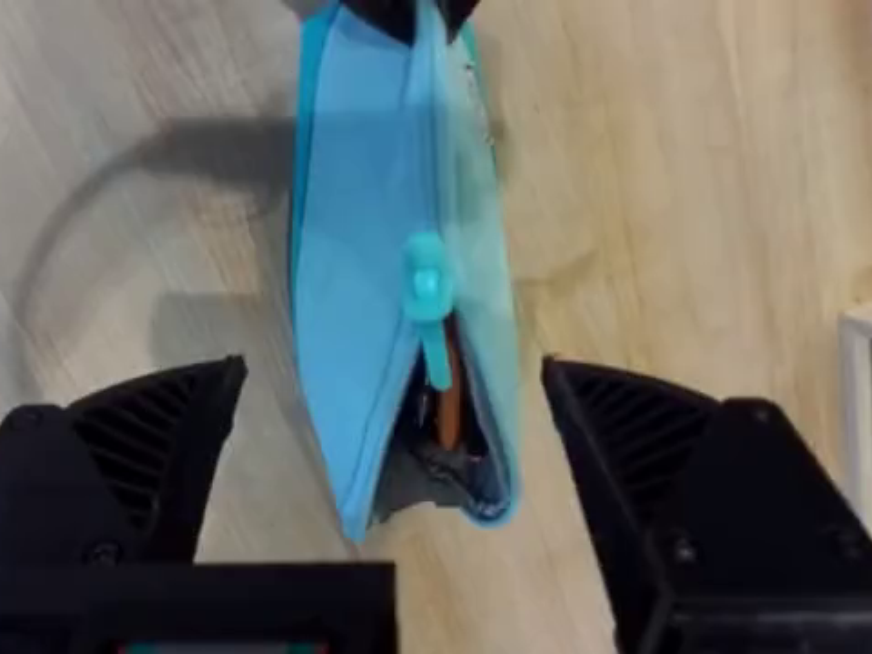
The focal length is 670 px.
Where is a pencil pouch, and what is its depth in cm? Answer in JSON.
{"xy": [380, 273], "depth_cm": 24.9}
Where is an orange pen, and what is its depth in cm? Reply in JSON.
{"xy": [442, 404], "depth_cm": 27.6}
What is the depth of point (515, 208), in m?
0.333
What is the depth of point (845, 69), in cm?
35.0
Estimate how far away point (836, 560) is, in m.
0.105
